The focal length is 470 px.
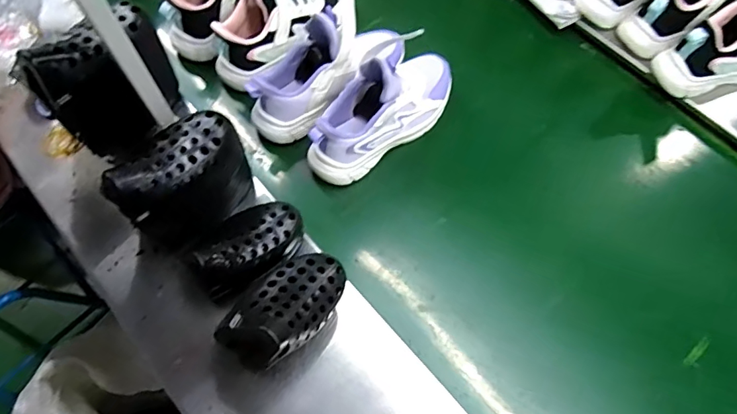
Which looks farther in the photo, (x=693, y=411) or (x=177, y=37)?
(x=177, y=37)

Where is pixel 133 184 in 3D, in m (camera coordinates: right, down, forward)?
(-0.223, -0.021, 0.448)

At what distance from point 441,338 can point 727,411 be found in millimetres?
353

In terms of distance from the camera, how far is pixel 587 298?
598 mm

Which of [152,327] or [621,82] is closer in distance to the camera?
[152,327]

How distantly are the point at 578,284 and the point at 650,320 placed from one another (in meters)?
0.096

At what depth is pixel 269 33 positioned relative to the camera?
66.9cm

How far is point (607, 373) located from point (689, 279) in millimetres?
177

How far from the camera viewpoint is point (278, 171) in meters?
0.733

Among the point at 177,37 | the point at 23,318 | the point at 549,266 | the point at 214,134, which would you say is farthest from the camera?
the point at 23,318

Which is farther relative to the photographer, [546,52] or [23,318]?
[23,318]

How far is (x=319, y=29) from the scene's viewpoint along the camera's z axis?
2.008 feet

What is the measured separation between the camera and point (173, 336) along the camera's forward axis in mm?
553

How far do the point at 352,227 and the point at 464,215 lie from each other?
0.155 m

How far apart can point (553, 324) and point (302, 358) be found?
313 millimetres

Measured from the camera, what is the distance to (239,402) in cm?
53.3

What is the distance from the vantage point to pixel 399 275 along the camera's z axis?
0.621 meters

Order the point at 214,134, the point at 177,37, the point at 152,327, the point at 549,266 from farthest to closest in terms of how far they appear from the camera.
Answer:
the point at 177,37, the point at 549,266, the point at 152,327, the point at 214,134

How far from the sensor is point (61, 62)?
1.633 feet

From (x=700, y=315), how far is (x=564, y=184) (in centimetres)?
23.5

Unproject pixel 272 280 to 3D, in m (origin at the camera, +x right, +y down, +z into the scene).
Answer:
(-0.096, 0.074, 0.470)

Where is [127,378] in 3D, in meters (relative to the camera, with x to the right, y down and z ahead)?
(-0.544, 0.387, 1.061)

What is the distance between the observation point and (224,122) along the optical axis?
1.706ft
